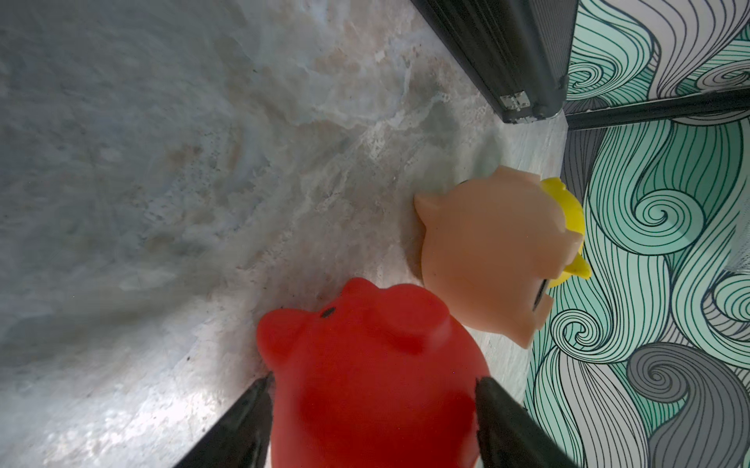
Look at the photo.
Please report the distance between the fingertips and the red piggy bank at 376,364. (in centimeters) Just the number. 0.8
